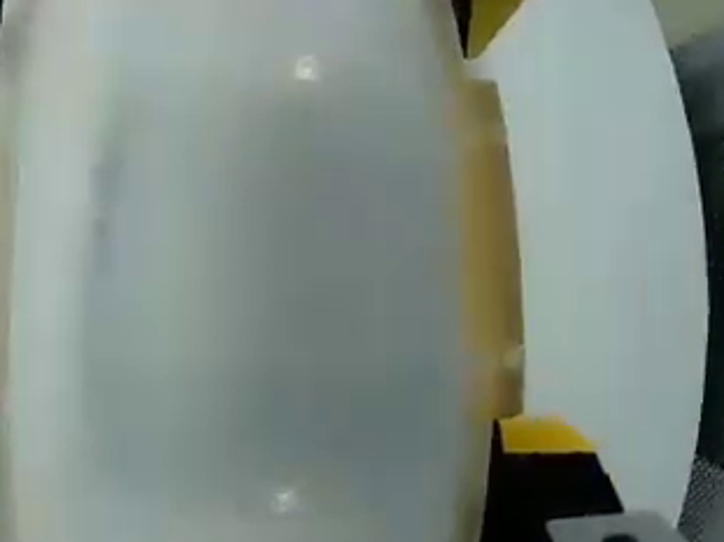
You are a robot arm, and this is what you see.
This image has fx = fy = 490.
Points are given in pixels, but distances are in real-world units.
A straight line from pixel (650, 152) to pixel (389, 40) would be 4.5 in long.
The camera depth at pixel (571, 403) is 6.4 in.
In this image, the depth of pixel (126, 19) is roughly 6.3 in.
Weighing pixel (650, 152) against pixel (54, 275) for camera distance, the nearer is pixel (54, 275).
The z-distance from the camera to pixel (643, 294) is 6.6 in.
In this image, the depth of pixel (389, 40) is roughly 6.5 in.
